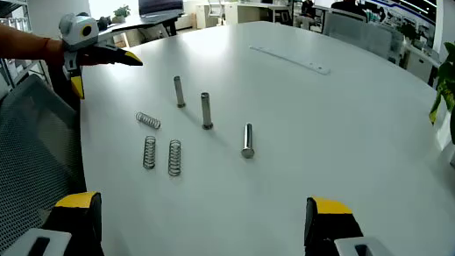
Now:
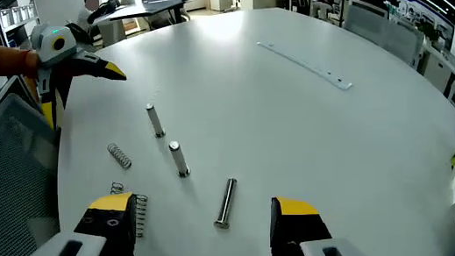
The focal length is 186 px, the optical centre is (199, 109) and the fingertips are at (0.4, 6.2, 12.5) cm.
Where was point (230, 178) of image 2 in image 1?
[247, 126]
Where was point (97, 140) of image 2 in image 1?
[118, 119]
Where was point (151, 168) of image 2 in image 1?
[178, 127]
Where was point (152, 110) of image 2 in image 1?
[178, 80]
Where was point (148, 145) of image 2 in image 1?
[172, 114]
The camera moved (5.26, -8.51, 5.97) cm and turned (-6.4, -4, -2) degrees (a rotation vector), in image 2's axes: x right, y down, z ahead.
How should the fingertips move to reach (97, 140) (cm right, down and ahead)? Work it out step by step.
Same point in image 1: (118, 119)
Lens distortion: too large to triangulate
Estimated depth ≈ 28.5 cm
Right of the camera ≈ -17.7 cm
Down from the camera ≈ 5.4 cm
Offset = (right, down, depth) − fingertips = (-17.7, 5.4, 28.5) − (0.4, 6.2, 12.5) = (-18.1, -0.8, 16.0) cm
Would closing now pinch that exact spot? no
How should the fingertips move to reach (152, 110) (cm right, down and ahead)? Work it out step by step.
Same point in image 1: (178, 80)
Lens distortion: small
Corrected for the turn = (178, 80) rotated by (6.4, 4, 2) degrees = (192, 58)
Disparity in y = 58 − 110 = -52 px
Pixels from centre = 58 − 109 = -51 px
Depth = (focal length × move down − pixels from centre × move ahead) / disparity = (186 × (-8.51) − (-51) × 5.97) / (-52) = (-1582.86 − (-304.47)) / (-52) = -1278.39 / (-52) = 24.6 cm
Right of the camera = (x − centre x) × depth / focal length = (152 − 199) × 24.6 / 186 = -6.2 cm
Down from the camera = (y − centre y) × depth / focal length = (110 − 109) × 24.6 / 186 = 0.1 cm
Offset = (right, down, depth) − fingertips = (-6.2, 0.1, 24.6) − (0.4, 6.2, 12.5) = (-6.6, -6.1, 12.1) cm
Would closing now pinch that exact spot? no
